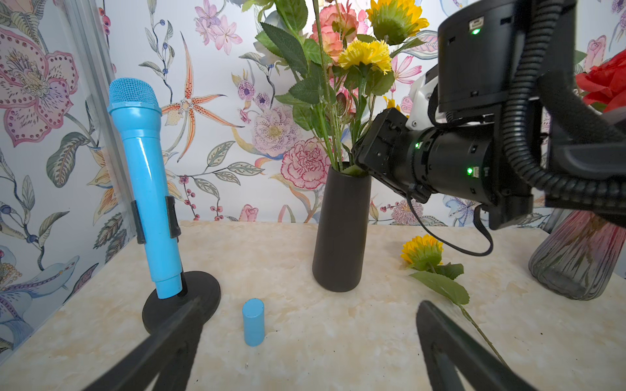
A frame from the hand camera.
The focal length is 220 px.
Would you agree or disagree that, from the camera's view, the microphone at (145, 168) is not on the gripper's left?
Answer: disagree
Suppose the image is rotated 180 degrees. Which of the black vase at (339, 230) or the microphone at (145, 168) would end up nearer the top edge?
Answer: the black vase
The black vase at (339, 230) is not as close as the microphone at (145, 168) to which side edge of the photo, left or right?
Answer: left
Would a depth camera at this viewpoint give the black vase at (339, 230) a lesser depth reading than the microphone at (145, 168)?
Answer: no
